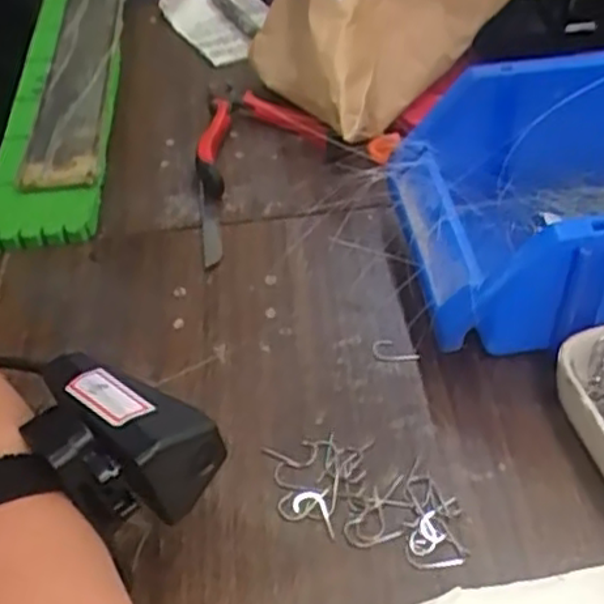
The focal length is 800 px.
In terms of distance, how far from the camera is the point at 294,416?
0.341 m

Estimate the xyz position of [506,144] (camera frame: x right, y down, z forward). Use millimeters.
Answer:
(100, -77, 388)

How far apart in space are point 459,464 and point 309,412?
0.066 meters

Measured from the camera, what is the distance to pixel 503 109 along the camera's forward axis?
1.231ft

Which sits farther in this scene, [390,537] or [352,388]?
[352,388]

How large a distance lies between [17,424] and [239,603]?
100 millimetres

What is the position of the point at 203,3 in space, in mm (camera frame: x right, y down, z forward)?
(-75, -227, 604)

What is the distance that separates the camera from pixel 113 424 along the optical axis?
0.260 metres

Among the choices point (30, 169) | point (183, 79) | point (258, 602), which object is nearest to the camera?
point (258, 602)

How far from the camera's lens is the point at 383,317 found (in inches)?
14.88

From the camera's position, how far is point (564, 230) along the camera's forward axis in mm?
287

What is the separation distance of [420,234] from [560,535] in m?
0.146

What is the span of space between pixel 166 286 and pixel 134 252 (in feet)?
0.113

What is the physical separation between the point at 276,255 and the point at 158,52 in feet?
0.892

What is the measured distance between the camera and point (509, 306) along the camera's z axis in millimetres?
327

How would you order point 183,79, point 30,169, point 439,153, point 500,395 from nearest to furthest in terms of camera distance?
point 500,395 < point 439,153 < point 30,169 < point 183,79

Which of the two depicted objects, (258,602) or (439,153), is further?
(439,153)

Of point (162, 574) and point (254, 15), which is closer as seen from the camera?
point (162, 574)

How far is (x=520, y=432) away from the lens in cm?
32.8

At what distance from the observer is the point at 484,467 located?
1.039 ft

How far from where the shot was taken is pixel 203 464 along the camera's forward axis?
258 millimetres

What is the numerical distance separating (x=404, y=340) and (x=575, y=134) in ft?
0.473

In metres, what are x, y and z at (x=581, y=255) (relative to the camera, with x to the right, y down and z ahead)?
(0.105, -0.017, 0.298)
